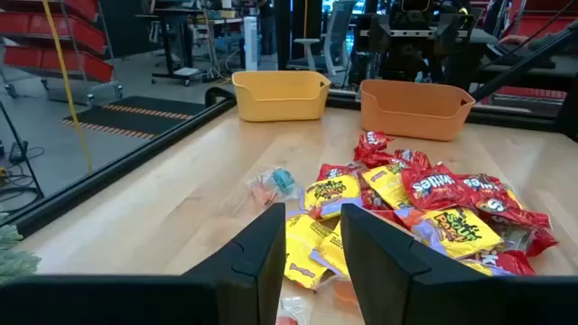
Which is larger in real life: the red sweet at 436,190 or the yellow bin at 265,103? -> the yellow bin
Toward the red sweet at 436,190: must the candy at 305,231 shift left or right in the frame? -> right
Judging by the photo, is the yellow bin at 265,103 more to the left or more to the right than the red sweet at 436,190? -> left
